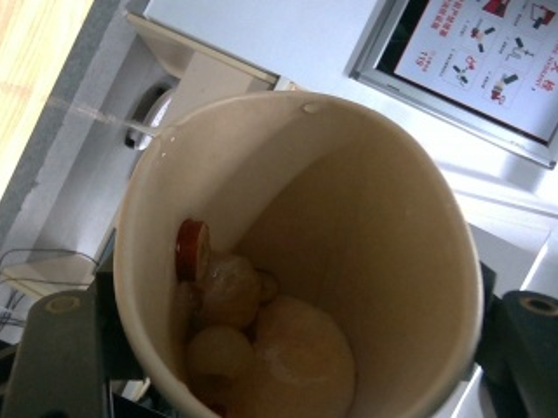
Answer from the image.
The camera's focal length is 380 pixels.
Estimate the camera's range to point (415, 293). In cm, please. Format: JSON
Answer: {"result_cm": 9.3}
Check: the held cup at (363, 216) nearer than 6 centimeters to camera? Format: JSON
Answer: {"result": false}
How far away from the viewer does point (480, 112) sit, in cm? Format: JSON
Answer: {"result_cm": 135.7}
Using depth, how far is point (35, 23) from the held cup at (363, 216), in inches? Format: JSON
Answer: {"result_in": 15.7}
